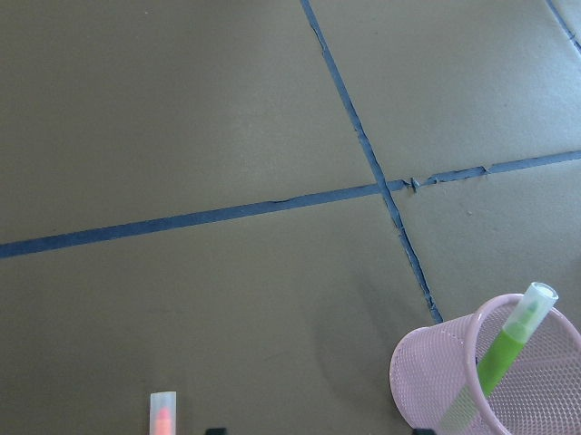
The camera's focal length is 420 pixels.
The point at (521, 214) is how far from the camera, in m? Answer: approx. 0.423 m
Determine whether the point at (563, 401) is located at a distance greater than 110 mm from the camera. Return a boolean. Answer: true
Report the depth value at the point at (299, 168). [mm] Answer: approx. 370 mm
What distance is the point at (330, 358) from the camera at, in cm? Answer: approx. 31.0 cm
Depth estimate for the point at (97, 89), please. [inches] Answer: approx. 13.7 in
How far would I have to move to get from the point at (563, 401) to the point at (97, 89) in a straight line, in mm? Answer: approx. 405 mm
